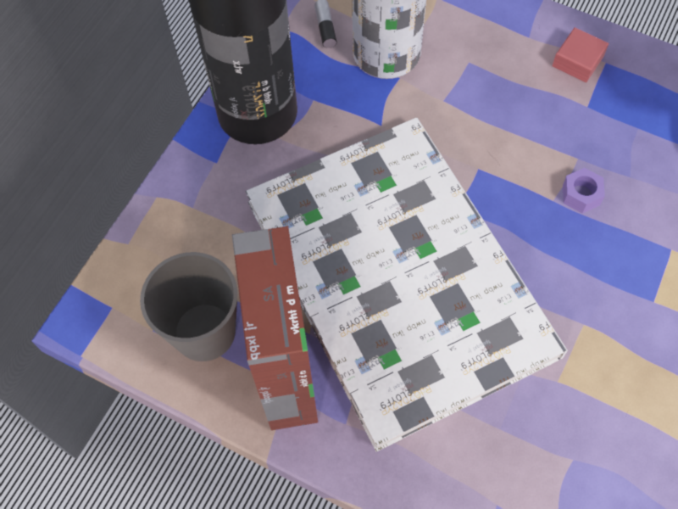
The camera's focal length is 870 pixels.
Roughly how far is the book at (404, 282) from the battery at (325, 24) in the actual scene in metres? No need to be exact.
About 0.29 meters
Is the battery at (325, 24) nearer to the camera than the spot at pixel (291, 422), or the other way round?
The spot at pixel (291, 422)
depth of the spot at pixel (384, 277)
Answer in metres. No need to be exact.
About 0.72 meters
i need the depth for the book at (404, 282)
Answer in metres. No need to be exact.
About 0.72 meters
